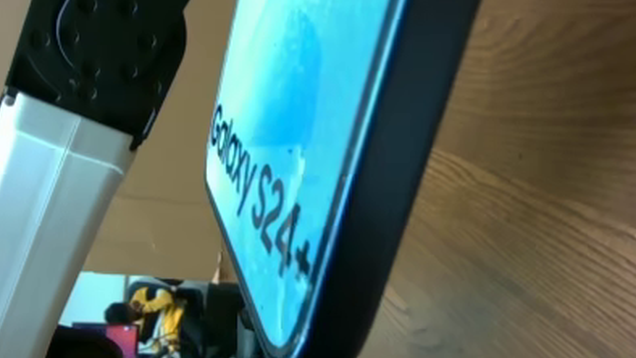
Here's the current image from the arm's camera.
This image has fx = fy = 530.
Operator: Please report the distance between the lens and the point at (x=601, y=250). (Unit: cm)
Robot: About 33.7cm.
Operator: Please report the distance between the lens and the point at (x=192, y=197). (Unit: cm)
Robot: About 91.9cm.
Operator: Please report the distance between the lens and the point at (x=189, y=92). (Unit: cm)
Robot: About 87.5cm.
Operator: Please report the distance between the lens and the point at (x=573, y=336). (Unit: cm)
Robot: About 34.7cm.
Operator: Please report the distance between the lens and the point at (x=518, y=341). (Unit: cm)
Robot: About 38.9cm.
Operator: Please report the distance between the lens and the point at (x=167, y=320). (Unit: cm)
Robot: About 354.8cm.
